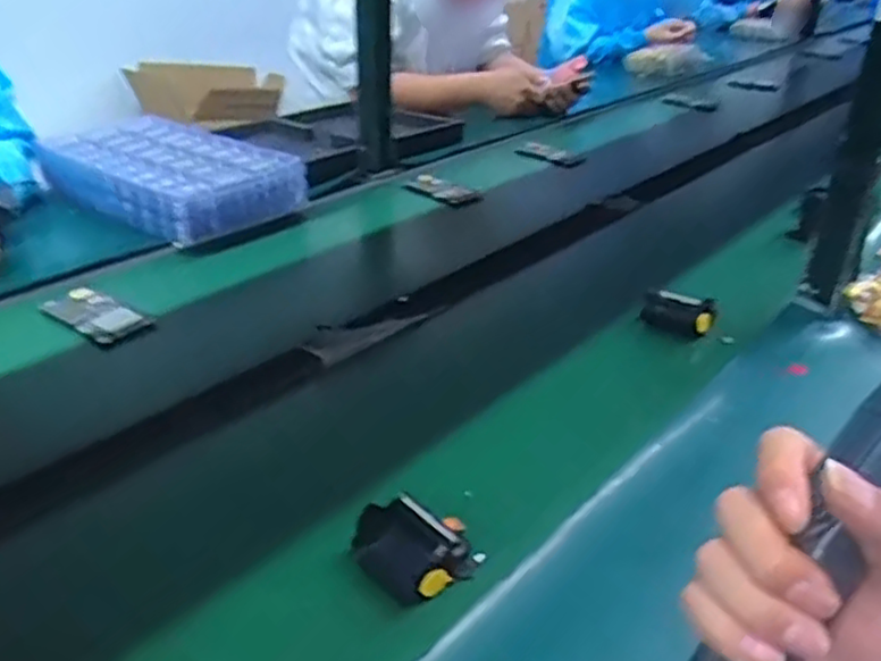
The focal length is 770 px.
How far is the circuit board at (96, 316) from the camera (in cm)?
83.1
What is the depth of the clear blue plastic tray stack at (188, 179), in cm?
113.6
